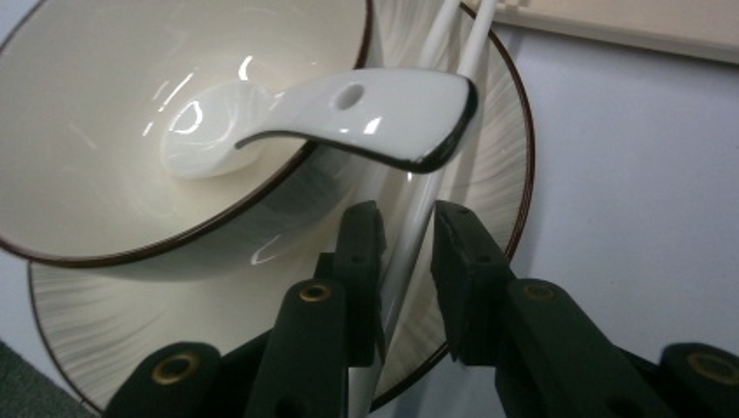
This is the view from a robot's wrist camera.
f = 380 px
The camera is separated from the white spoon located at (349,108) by 6 centimetres.
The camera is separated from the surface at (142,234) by 12 centimetres.
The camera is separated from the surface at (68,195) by 11 centimetres.
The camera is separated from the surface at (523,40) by 16 centimetres.
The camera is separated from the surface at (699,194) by 13 centimetres.
